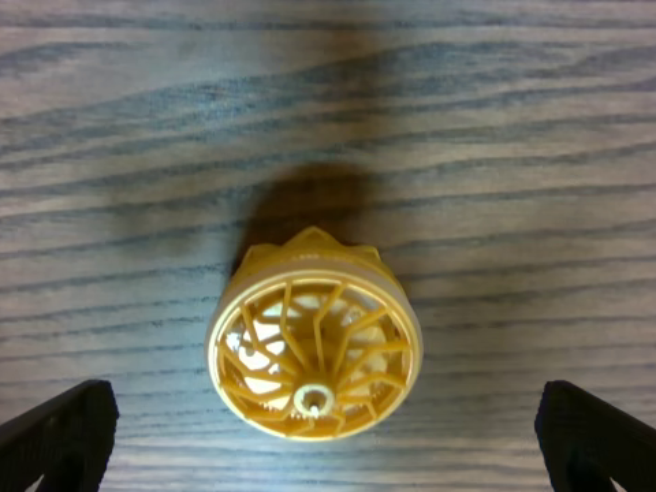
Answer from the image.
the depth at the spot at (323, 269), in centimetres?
9.5 cm.
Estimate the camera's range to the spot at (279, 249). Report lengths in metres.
0.110 m.
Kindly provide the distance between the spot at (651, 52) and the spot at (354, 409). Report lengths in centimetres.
11.0 cm.
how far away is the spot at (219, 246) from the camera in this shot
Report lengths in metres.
0.118 m.
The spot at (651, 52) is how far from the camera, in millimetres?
102 mm.
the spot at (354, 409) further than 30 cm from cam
No.
